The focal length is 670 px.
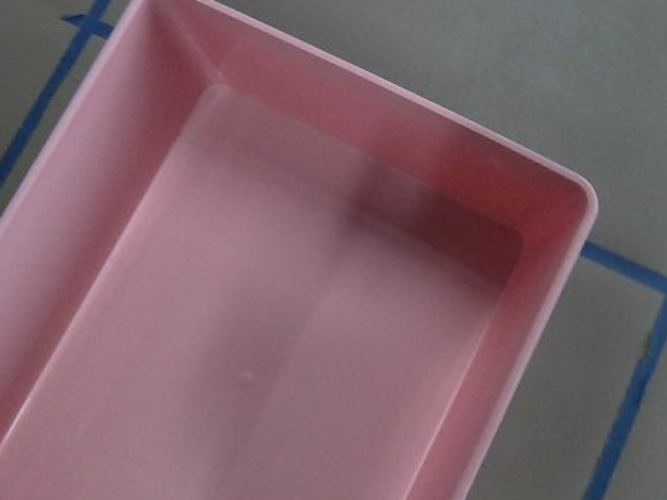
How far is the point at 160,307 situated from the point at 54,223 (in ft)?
0.28

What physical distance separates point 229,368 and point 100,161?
14.0 cm

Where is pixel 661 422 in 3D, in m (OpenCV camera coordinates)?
(0.188, 0.099, 0.379)

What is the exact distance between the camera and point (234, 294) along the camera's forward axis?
1.349ft

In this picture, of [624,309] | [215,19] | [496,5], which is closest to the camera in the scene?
[215,19]

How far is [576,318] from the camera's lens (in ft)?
1.29

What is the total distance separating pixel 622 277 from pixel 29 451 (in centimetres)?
36.5

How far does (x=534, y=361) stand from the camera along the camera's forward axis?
0.39 meters

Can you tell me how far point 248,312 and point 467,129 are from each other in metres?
0.18

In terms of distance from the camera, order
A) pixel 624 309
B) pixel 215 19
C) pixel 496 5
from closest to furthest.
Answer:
pixel 215 19, pixel 624 309, pixel 496 5

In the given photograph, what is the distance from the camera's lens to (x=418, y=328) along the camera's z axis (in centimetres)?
39.8

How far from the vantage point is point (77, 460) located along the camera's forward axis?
40.5cm

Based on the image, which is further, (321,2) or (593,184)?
(321,2)

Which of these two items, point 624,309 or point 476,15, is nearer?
point 624,309

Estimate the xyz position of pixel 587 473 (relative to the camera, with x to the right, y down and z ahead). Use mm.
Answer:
(145, 127, 379)

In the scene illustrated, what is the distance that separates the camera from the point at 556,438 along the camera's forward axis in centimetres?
38.4

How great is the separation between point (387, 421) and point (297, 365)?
62 mm

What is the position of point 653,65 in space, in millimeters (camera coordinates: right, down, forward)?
(201, -116, 408)

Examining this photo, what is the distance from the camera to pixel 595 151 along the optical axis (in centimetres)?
40.5

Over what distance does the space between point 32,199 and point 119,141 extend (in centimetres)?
6.1

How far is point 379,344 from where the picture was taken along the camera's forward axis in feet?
1.31

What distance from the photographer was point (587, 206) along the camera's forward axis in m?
0.30
